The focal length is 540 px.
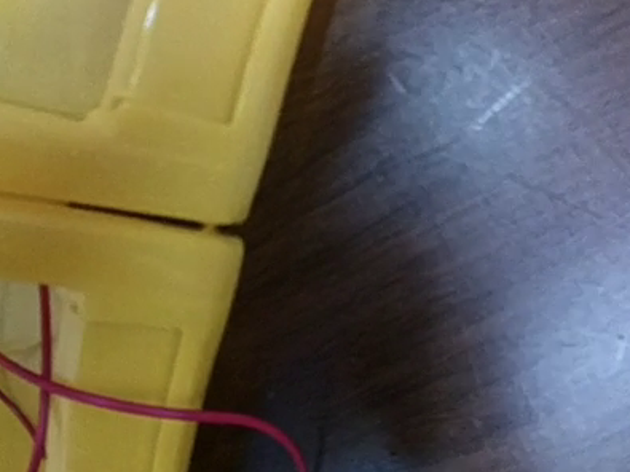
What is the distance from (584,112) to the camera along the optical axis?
0.102 metres

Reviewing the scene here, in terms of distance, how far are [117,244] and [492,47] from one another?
84 mm

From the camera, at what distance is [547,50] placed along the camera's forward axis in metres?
0.103

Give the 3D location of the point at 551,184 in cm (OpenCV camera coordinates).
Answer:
(4.9, -1.2, 10.5)

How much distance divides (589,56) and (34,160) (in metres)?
0.106

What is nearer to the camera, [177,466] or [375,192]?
[177,466]

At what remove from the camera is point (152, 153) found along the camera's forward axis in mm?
73

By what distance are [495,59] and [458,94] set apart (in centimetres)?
1.1

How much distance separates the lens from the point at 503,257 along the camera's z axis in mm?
107

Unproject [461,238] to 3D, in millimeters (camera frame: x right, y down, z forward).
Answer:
(30, 0, 109)

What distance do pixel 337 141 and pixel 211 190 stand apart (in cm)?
4.0

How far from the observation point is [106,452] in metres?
0.082

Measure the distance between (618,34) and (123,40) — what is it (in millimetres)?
99

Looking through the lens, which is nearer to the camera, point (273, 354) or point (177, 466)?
point (177, 466)

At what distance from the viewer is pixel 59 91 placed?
0.121 m

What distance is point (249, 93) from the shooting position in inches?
3.18

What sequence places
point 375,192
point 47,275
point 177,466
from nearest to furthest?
point 47,275
point 177,466
point 375,192

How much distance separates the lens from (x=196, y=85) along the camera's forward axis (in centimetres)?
7.6

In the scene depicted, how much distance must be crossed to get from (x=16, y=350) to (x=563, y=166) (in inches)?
5.64

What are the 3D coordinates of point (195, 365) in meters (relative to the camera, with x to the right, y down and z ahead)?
(-0.021, 0.022, 0.088)

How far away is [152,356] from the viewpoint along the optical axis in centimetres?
8.3

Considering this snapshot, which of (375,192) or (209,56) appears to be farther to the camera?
(375,192)

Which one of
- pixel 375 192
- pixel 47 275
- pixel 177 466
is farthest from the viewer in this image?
pixel 375 192
